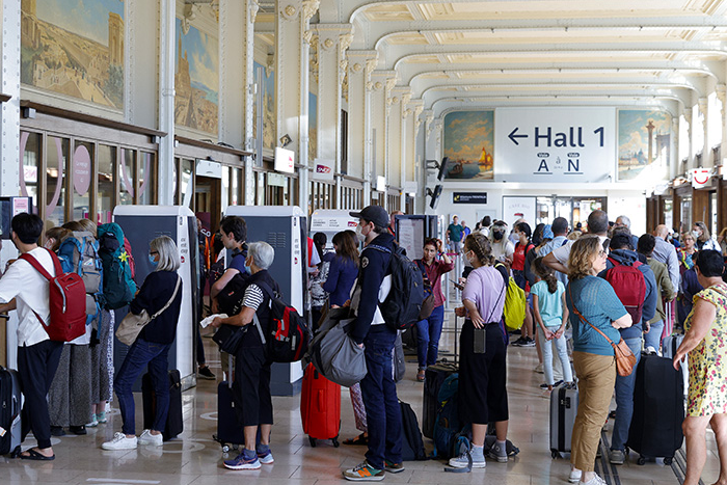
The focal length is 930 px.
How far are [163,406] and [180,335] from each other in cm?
235

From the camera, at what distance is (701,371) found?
5163 millimetres

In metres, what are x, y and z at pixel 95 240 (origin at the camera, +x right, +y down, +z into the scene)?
(-2.13, -0.02, 7.47)

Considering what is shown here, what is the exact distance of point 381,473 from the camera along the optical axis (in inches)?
229

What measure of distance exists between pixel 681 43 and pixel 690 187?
7.64 meters

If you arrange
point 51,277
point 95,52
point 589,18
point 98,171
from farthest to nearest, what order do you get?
point 589,18 → point 95,52 → point 98,171 → point 51,277

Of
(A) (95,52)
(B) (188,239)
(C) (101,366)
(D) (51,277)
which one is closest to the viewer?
(D) (51,277)

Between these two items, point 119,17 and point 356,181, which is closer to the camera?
point 119,17

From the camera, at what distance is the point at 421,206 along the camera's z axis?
1563 inches

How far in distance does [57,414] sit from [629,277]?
4.21m

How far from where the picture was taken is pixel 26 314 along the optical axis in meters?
6.06

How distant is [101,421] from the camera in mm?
7360

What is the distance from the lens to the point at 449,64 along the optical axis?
3051 centimetres

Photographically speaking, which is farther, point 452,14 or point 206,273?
point 452,14

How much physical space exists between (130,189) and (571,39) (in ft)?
58.8

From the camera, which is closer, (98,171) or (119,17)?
(98,171)

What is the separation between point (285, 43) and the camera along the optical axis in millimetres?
17849

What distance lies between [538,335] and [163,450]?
4291 millimetres

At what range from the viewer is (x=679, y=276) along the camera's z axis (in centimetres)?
961

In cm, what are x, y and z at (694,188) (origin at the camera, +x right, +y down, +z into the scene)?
(1103, -180, 3097)

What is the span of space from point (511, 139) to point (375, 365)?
34489 millimetres

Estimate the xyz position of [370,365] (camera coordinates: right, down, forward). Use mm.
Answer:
(42, 750, 5757)

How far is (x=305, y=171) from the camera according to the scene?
62.9 feet
